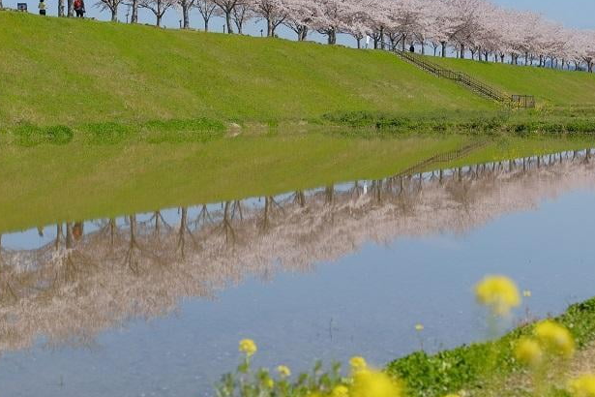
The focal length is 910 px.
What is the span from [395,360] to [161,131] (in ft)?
125

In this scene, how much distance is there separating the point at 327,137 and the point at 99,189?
85.2 ft

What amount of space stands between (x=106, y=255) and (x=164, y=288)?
2626 mm

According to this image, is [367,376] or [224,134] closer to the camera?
[367,376]

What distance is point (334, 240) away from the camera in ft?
59.3

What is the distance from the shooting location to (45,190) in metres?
23.1

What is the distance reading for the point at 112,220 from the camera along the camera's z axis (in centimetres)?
1925

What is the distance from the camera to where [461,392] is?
8.31 m

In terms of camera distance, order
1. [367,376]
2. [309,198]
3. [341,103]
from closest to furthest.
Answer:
[367,376] < [309,198] < [341,103]

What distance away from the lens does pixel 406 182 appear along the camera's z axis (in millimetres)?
27997

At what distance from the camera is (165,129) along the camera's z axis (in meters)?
47.1

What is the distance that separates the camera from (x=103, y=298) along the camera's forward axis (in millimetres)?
12549

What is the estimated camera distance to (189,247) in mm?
16714

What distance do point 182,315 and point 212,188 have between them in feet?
43.0

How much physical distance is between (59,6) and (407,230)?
2221 inches

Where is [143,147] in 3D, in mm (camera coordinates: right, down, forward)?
(-6305, -2081, 37048)

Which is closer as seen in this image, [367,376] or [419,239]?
[367,376]

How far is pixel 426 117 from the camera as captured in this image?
61102 millimetres

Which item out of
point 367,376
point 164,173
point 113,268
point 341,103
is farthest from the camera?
point 341,103

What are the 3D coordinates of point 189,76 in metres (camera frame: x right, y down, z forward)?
(-7.19, -8.06, 59.94)

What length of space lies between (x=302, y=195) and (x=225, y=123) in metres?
27.7

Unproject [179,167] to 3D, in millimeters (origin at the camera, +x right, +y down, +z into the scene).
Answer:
(-3904, -1040, 29953)

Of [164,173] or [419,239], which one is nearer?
[419,239]
